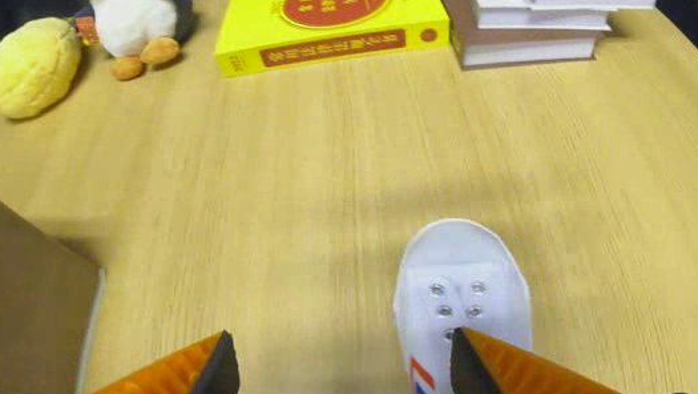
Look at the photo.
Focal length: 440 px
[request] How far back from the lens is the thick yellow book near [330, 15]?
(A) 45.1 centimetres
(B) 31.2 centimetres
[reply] A
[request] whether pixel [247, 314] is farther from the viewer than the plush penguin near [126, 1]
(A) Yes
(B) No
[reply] B
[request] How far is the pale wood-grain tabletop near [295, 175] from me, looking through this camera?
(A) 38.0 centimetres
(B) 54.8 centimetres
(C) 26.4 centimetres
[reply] A
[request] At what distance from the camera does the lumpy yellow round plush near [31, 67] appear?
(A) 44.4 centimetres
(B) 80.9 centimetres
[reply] A
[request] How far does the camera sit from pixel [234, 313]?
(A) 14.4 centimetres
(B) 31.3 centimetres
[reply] B
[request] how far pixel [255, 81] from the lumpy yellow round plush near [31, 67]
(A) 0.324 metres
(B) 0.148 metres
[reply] A
